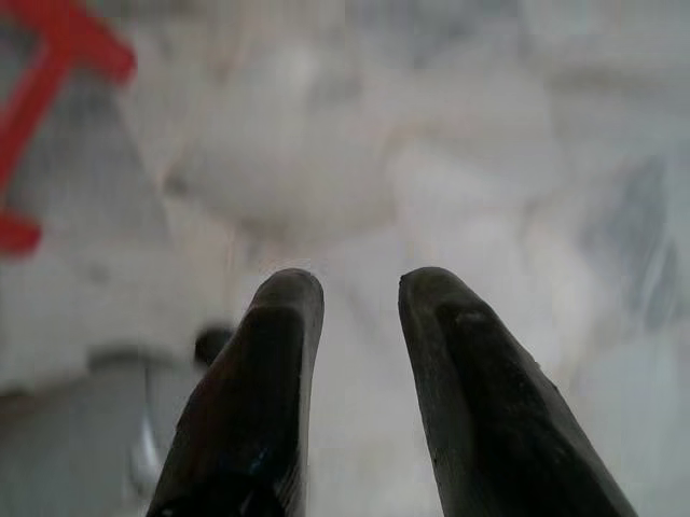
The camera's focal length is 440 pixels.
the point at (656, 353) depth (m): 0.649
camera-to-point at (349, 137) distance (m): 0.630
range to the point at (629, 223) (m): 0.662
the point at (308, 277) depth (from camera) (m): 0.086
